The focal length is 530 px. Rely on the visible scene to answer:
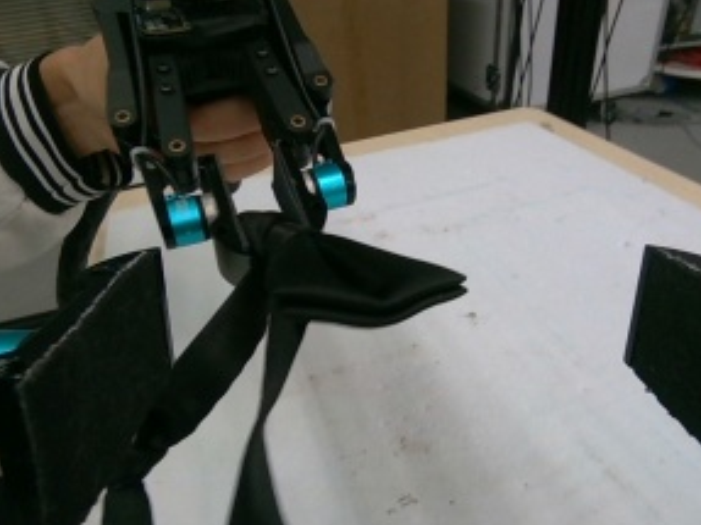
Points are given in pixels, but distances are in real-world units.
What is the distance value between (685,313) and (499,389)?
241 mm

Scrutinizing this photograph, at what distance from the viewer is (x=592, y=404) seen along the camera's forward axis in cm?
30.0

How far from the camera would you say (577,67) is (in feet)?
4.305

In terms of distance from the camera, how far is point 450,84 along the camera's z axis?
8.038 feet

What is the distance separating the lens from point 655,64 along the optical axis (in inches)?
96.14

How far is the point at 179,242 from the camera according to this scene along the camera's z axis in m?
0.162

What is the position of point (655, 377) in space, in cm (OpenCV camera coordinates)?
(5.3, 2.0, 9.3)

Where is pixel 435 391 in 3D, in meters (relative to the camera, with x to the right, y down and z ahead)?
(0.050, 0.076, 0.316)

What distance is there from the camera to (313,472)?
27.8 centimetres

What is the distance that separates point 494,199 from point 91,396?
1.562ft

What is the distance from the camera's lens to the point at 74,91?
0.855 ft

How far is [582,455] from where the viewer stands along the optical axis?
0.274m

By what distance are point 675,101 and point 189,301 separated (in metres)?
2.811

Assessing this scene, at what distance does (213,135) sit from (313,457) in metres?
0.175

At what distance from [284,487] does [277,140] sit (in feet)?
0.596

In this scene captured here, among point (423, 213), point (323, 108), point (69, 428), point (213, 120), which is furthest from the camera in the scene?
point (423, 213)

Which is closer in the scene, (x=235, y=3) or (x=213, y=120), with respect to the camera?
(x=235, y=3)

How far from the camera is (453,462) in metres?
0.276

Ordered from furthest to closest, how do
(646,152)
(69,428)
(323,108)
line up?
(646,152) > (323,108) > (69,428)

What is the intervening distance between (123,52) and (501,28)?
2135mm

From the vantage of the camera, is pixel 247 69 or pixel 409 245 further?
pixel 409 245

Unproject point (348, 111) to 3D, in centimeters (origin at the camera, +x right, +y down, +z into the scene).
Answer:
(-1.0, -57.2, 199.2)
